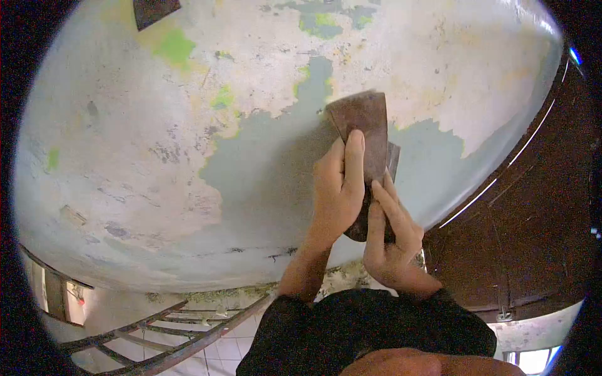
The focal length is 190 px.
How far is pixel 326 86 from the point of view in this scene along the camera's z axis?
0.618ft

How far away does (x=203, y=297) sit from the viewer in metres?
1.326

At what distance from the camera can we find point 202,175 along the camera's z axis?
0.824 feet

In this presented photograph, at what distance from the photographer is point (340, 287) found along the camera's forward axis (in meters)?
1.341

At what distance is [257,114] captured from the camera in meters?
0.198

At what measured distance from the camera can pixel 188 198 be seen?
282 mm

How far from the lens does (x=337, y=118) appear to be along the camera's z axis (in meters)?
0.213

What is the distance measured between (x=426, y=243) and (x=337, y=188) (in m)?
1.649

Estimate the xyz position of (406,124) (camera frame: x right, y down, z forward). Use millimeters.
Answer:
(155, -101, 267)

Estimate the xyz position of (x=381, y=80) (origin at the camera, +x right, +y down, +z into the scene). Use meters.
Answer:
(0.086, -0.128, 0.192)

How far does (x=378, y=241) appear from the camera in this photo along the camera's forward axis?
0.716 feet

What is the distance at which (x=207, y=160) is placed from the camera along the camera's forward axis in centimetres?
23.3

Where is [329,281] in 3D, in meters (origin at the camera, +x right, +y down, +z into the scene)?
(0.160, 0.713, 1.363)

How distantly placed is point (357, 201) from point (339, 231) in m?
0.045
